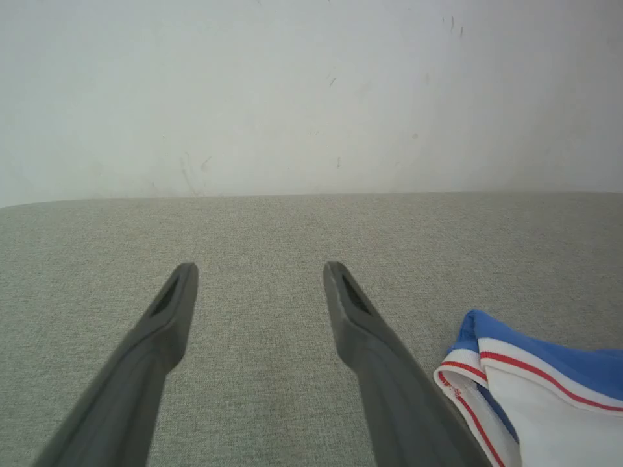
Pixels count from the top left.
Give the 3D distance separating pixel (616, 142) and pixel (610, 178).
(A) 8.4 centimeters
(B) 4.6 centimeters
A

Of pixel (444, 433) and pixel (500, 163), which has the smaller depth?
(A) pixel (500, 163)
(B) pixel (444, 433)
B

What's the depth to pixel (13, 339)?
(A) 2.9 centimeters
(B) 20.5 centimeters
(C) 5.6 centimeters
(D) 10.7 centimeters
B

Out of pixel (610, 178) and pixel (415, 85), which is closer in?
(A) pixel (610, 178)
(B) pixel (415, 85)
B

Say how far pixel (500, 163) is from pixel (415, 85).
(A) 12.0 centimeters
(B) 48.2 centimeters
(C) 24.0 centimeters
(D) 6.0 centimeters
C

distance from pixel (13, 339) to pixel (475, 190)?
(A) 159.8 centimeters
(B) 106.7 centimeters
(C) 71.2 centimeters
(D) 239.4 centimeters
C

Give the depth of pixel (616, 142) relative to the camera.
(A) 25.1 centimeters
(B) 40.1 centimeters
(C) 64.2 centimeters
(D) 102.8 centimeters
C

